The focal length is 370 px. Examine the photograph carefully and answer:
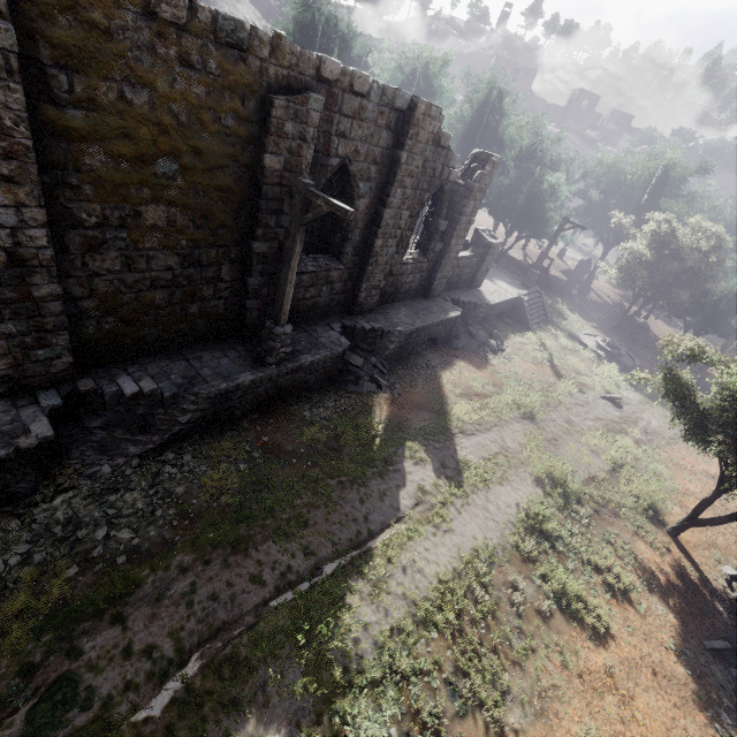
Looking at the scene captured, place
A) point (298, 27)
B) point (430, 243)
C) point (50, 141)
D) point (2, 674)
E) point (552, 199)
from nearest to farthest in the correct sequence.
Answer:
point (2, 674) → point (50, 141) → point (430, 243) → point (552, 199) → point (298, 27)

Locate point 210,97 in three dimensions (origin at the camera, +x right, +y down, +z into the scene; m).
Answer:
(-3.00, -5.14, 6.99)

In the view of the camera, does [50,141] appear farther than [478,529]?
No

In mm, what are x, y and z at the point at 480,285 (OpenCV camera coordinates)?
(6727, -5002, 22078)

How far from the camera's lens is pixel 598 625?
333 inches

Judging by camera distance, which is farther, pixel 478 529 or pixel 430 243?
pixel 430 243

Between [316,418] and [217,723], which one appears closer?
[217,723]

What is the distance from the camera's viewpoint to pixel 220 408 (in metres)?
9.23

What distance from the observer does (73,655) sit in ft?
17.4

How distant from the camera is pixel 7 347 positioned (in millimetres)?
6641

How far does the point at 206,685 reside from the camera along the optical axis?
5.54 metres

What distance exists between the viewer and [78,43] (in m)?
5.41

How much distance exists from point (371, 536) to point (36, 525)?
6.32 metres

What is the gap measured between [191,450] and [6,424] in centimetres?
329

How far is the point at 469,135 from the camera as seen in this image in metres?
32.8

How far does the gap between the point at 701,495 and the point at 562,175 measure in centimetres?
2539

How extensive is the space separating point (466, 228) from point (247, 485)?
14.2m

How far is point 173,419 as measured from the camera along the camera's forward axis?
8594 mm

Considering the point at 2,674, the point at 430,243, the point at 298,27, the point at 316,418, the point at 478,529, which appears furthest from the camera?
the point at 298,27

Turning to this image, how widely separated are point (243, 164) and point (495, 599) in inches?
440

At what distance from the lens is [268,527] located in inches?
306

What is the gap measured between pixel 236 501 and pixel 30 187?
6.59 meters

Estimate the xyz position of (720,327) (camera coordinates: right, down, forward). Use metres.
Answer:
(25.42, -2.95, 26.62)
